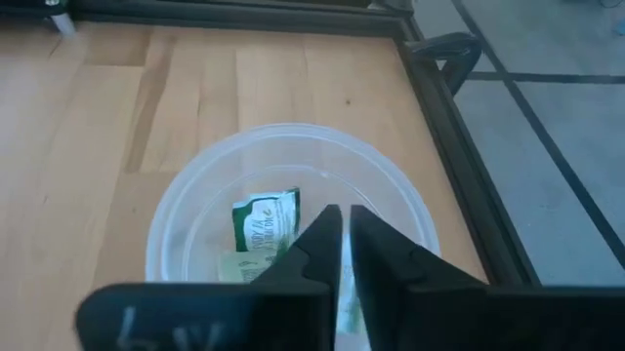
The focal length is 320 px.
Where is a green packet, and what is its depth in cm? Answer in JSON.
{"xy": [266, 214], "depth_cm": 17.2}
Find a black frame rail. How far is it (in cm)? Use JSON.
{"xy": [274, 16], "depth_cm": 31.1}
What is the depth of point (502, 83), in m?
1.71
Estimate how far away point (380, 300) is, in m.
0.08
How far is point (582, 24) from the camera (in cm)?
220.5
